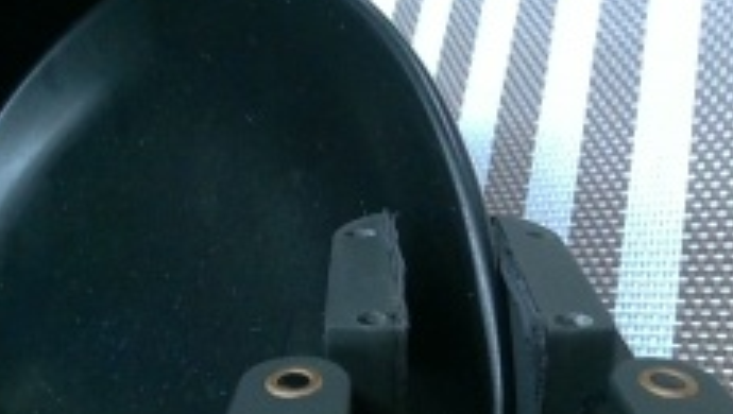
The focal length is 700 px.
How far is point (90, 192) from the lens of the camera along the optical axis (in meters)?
0.196

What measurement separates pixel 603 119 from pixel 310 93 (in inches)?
2.39

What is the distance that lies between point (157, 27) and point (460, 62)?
0.080 m

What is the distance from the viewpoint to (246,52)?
163mm

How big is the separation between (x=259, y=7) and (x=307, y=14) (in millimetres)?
23

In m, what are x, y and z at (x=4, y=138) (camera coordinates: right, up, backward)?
(-0.109, 0.020, -0.211)

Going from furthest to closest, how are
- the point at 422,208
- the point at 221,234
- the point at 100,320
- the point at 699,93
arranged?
the point at 100,320
the point at 221,234
the point at 699,93
the point at 422,208

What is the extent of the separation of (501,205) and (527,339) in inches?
3.13

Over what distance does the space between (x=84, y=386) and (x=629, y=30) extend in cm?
16.1

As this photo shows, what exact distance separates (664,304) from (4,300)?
0.583ft

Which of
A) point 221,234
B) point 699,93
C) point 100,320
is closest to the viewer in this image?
point 699,93

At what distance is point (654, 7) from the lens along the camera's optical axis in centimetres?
14.6

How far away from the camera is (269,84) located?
0.506 ft

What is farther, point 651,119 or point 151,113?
point 151,113

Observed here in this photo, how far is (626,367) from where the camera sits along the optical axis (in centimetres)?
6.8

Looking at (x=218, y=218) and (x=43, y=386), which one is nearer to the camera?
(x=218, y=218)

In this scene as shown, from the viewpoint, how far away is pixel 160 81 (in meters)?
0.186

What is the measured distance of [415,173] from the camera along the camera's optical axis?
0.325 feet

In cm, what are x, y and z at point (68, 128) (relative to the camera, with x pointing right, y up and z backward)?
(-8.6, 2.2, -20.3)

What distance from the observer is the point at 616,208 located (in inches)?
5.23

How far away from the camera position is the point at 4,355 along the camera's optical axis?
0.647 feet

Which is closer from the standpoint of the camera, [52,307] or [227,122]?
[227,122]

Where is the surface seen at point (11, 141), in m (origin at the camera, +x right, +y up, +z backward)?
(-0.106, 0.019, -0.210)
